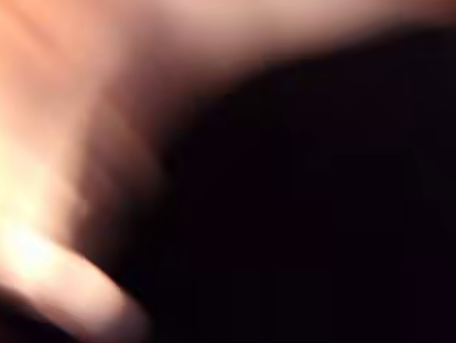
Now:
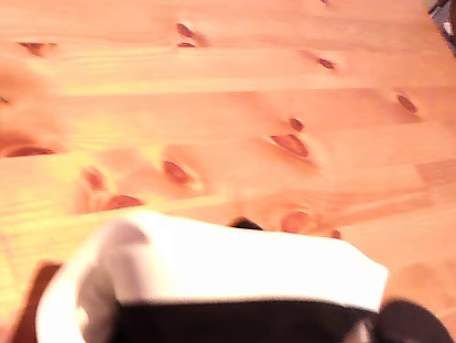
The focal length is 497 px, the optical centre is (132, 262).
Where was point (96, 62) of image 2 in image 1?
out of view
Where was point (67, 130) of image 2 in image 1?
out of view
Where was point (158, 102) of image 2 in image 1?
out of view
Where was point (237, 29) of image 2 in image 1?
out of view
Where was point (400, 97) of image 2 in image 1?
out of view
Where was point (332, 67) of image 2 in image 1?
out of view
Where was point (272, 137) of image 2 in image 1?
out of view
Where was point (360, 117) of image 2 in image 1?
out of view
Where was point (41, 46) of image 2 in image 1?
out of view
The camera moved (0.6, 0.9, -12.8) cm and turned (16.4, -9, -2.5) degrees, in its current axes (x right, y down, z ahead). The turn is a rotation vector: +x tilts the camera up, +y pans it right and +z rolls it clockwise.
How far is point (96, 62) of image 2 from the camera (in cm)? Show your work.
Same point in image 1: out of view, so can't triangulate
Depth by eye ≈ 39.6 cm
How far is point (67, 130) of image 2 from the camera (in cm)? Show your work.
Same point in image 1: out of view, so can't triangulate
Depth by eye ≈ 36.0 cm
